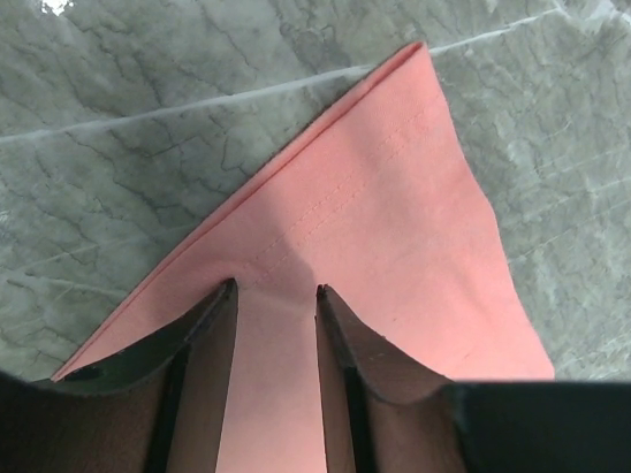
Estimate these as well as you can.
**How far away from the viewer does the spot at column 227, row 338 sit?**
128 mm.

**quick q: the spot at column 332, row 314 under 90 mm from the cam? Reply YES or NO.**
NO.

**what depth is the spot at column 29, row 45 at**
106 mm.

